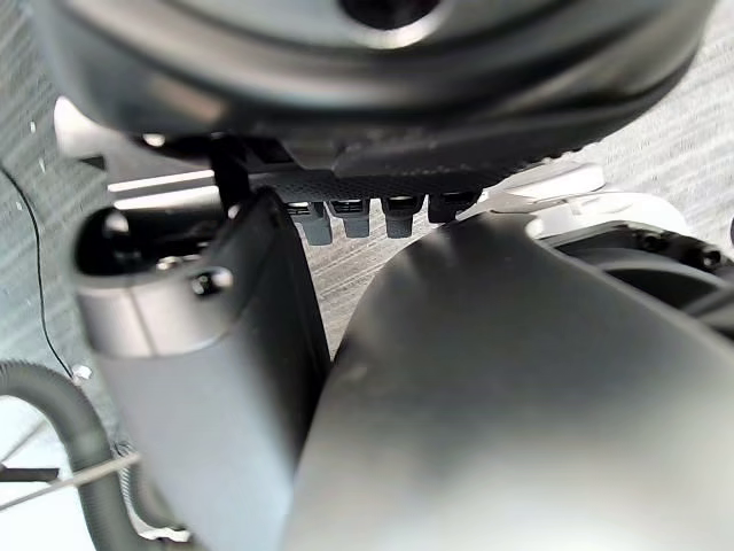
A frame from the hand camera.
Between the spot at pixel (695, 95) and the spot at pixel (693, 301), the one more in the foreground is the spot at pixel (693, 301).
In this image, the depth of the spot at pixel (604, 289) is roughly 6.7 cm.
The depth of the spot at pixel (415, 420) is 5.7 cm.
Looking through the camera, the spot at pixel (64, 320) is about 88.5 cm away.
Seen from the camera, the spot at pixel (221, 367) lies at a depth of 4.6 cm.
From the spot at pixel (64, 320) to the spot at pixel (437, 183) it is 114.9 cm.
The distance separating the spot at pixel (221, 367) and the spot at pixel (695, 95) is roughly 77.2 cm.
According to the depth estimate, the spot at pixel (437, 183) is 8.7 cm from the camera.
